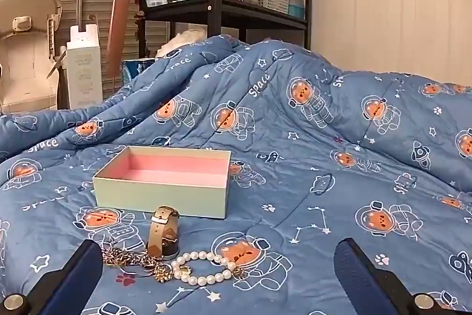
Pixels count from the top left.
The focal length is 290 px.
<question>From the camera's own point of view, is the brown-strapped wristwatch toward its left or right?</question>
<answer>Left</answer>
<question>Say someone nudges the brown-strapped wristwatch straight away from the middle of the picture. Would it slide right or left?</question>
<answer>Left</answer>
